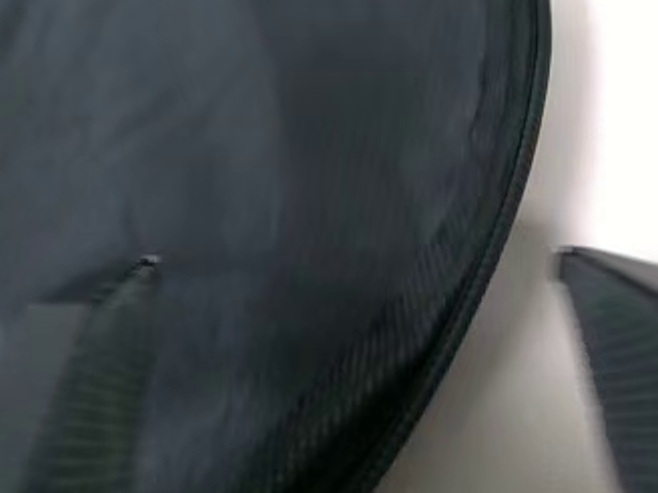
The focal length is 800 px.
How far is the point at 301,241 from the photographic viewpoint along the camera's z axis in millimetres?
115

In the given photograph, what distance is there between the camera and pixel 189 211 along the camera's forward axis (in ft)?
0.407

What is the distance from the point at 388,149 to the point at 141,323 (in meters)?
0.046

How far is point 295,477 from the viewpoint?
0.315 ft

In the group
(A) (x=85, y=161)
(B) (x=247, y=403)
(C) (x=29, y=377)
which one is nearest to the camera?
(C) (x=29, y=377)

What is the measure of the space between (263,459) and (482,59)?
0.068 metres

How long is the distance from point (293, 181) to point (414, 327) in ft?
0.104

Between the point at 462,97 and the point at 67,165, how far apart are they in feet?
0.221

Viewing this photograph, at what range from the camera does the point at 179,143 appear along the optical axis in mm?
130

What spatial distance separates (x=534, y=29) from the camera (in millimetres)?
124

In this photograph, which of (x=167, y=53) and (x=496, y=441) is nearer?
(x=496, y=441)

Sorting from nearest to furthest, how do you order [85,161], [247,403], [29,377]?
1. [29,377]
2. [247,403]
3. [85,161]

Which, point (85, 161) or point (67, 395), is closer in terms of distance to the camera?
point (67, 395)

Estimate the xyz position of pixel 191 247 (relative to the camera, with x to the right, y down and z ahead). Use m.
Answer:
(-0.021, 0.000, 0.121)

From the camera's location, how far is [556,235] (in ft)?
0.395

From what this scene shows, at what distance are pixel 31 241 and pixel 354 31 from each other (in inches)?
2.52

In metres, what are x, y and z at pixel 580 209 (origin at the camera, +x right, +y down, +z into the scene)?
(0.038, -0.006, 0.122)

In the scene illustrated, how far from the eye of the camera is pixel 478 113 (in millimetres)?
118

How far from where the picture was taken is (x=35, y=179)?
0.134 m

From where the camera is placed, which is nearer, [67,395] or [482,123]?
[67,395]

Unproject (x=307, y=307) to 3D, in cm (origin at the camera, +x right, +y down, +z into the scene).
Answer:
(-0.3, 0.8, 10.9)

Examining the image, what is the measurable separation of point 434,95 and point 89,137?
60 millimetres

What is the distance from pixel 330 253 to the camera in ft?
0.371
